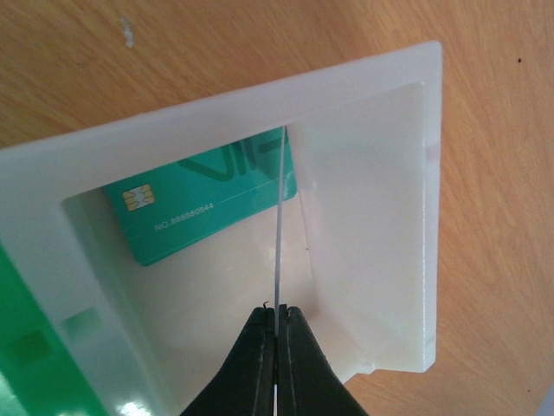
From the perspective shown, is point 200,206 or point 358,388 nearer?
point 200,206

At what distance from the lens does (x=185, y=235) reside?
0.496 feet

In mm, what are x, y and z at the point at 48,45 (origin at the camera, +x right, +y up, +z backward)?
(-76, 54, -114)

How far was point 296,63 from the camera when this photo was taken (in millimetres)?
166

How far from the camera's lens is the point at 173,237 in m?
0.148

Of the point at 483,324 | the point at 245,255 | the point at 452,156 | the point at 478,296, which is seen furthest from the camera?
the point at 483,324

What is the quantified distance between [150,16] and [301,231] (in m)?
0.126

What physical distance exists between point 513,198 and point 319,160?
289 millimetres

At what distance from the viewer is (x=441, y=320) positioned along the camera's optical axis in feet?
1.074

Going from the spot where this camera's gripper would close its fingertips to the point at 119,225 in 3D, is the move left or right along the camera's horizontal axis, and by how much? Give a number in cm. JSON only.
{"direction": "left", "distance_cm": 6.3}

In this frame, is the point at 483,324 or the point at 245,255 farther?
the point at 483,324

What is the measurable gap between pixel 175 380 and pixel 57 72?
0.487 feet

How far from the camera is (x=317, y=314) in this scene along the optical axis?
8.43 inches

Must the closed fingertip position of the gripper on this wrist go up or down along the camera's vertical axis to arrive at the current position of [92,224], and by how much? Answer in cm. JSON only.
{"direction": "up", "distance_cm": 2.6}

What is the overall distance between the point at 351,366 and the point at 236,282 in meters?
0.081

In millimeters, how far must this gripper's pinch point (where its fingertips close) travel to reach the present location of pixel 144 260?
75

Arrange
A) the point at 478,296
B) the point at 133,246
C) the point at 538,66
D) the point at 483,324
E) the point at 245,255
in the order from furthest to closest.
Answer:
1. the point at 483,324
2. the point at 478,296
3. the point at 538,66
4. the point at 245,255
5. the point at 133,246

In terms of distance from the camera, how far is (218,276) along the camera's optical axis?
172 millimetres

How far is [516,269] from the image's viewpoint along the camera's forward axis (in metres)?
0.396

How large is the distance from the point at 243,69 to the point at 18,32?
82mm

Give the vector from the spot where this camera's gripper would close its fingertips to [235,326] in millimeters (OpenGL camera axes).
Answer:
(-22, -33, -92)

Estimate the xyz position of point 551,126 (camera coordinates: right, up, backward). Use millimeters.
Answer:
(284, 80, -343)

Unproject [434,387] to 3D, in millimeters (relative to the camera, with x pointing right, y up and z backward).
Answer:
(174, -197, -363)

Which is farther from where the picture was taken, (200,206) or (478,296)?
(478,296)

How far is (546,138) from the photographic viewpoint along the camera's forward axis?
344mm

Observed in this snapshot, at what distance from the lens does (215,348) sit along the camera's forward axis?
18.3 centimetres

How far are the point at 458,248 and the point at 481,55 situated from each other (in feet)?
0.528
